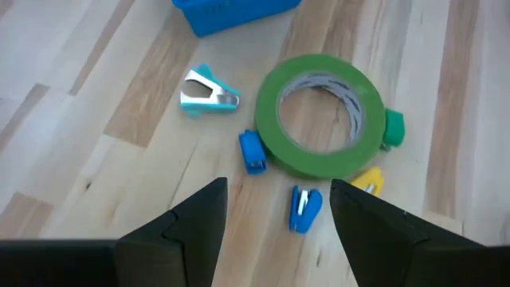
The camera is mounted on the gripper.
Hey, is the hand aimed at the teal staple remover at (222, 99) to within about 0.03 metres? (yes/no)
no
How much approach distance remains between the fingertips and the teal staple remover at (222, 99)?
6.0 inches
